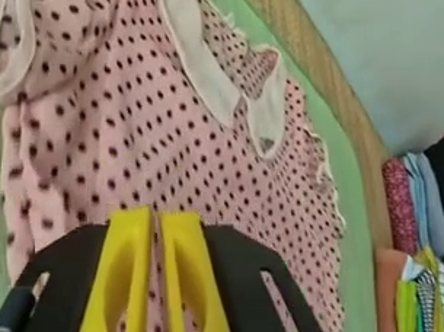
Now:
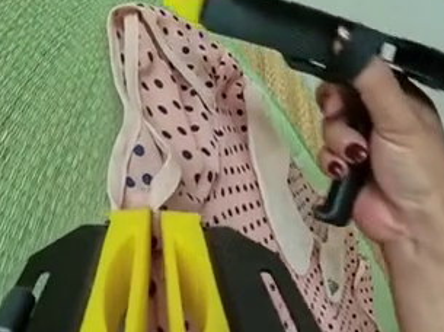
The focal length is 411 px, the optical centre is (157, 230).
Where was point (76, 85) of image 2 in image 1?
out of view
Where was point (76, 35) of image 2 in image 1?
out of view
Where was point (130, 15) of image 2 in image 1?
out of view
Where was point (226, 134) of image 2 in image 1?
out of view
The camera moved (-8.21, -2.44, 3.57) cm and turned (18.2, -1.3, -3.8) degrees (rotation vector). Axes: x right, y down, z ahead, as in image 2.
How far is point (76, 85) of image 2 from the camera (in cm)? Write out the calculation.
In image 1: out of view, so can't triangulate
Depth by eye ~ 26.5 cm
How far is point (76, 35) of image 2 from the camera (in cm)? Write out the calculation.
In image 1: out of view, so can't triangulate
Depth by eye ~ 28.3 cm
